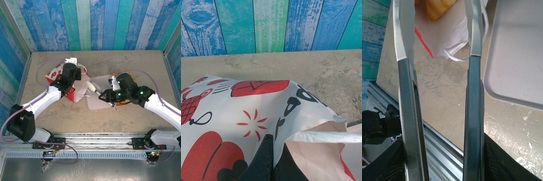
(1) Which way, and how far, should the hand shift sideways to be centered on the metal rail at [446, 139]?
Solution: The side-to-side move that centers the gripper on the metal rail at [446, 139] is 0.5 centimeters to the right.
(2) how far ahead along the gripper direction is the metal rail at [446, 139]
Solution: In the gripper's forward direction, the gap from the tips to the metal rail at [446, 139] measures 19.7 centimeters.
